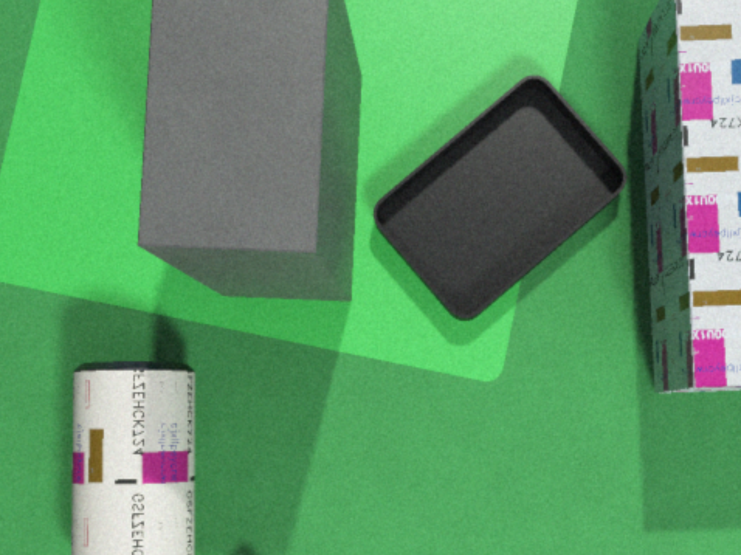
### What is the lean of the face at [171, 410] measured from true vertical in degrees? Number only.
39

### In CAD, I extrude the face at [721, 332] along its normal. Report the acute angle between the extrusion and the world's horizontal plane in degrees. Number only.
90

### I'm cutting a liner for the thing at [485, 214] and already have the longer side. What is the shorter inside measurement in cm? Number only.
8

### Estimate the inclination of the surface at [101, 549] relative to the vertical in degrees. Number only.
74

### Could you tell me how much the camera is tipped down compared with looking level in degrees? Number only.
82

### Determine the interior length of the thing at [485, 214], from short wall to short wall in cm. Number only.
13

